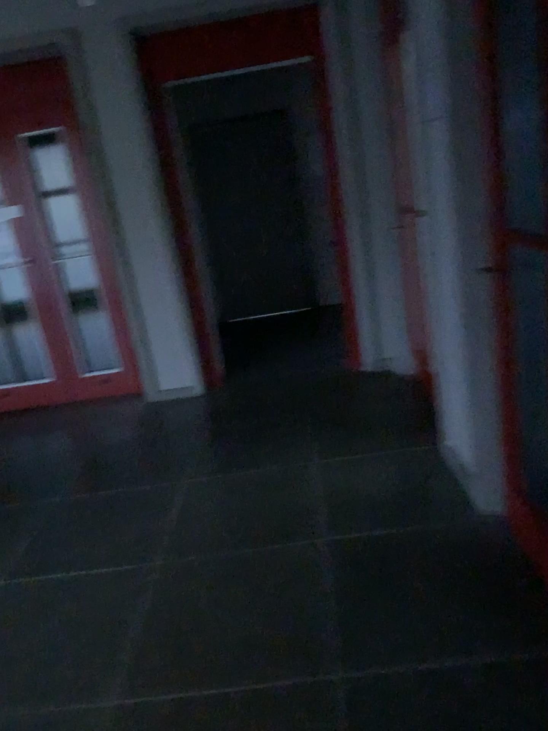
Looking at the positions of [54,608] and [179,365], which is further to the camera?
[179,365]

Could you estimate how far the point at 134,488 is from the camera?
3131 mm

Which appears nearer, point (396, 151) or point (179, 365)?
point (396, 151)

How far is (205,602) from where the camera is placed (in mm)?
2145

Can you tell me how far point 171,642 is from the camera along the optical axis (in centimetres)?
198

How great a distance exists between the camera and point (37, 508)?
3066 millimetres

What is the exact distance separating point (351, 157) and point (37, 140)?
216cm

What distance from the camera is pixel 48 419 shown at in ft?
14.4

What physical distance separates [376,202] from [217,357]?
1603 mm

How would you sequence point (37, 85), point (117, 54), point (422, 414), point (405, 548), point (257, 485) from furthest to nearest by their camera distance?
point (37, 85) > point (117, 54) > point (422, 414) > point (257, 485) > point (405, 548)

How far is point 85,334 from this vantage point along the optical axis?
461 centimetres

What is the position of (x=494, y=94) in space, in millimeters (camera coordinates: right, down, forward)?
(684, -814, 1881)

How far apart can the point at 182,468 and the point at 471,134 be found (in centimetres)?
218

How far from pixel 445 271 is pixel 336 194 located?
1710mm

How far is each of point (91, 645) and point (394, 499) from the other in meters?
1.31

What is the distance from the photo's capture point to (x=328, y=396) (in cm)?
392

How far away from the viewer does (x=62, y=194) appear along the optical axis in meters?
4.32

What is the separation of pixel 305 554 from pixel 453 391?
3.23 ft

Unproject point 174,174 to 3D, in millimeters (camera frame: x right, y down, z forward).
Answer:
(-662, -1231, 4086)

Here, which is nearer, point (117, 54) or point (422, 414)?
point (422, 414)

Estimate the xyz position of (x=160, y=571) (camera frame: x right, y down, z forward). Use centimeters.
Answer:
(-44, 83, 237)

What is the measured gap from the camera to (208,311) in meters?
4.52

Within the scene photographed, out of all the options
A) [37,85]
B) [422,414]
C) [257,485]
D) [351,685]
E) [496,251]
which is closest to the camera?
[351,685]
